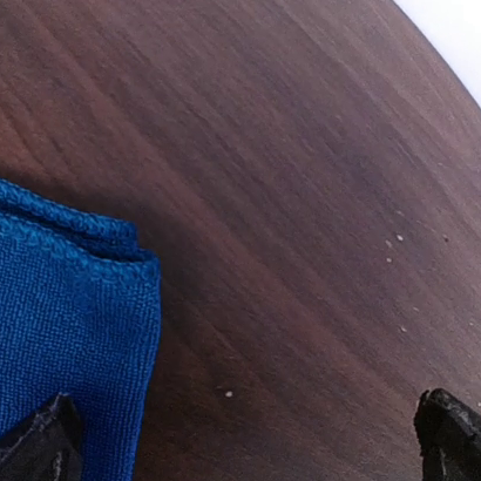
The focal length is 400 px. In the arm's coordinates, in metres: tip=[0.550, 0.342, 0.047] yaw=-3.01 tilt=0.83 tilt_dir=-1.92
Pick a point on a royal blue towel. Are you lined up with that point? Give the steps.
Royal blue towel: pixel (7, 298)
Spot straight below the gripper: (211, 404)
Error right in the image ≈ -0.062 m
Error up in the image ≈ 0.030 m
Image right, in the arm's axes = (cos(yaw), sin(yaw)) = (cos(-3.01), sin(-3.01)) = (-0.991, -0.131)
Image up, in the arm's axes = (-sin(yaw), cos(yaw)) = (0.131, -0.991)
Move = error right * image right + error up * image up = -0.062 * (-0.991, -0.131) + 0.030 * (0.131, -0.991) = (0.065, -0.022) m
New position = tip + move = (0.550, 0.342) + (0.065, -0.022) = (0.615, 0.320) m
Distance to move = sqrt(0.065^2 + (-0.022)^2) = 0.069 m
Lined up (within 0.02 m)? 0.069 >= 0.02, so no
